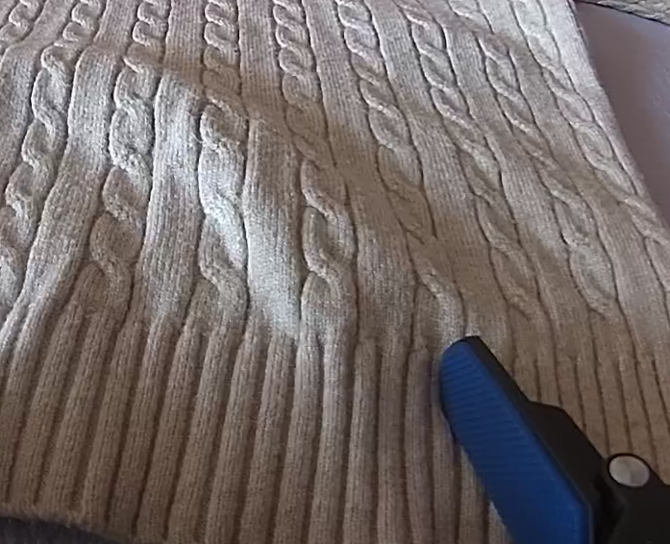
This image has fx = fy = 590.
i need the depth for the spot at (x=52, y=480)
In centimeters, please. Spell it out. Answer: Nine centimetres.
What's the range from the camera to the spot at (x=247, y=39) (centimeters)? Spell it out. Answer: Twenty centimetres.
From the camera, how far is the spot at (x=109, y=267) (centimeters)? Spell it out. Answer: Twelve centimetres.
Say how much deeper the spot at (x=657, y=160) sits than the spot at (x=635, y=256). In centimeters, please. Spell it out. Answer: Five centimetres.
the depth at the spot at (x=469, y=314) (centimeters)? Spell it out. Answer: Thirteen centimetres.
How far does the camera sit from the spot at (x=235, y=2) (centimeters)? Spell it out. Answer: Twenty-two centimetres.
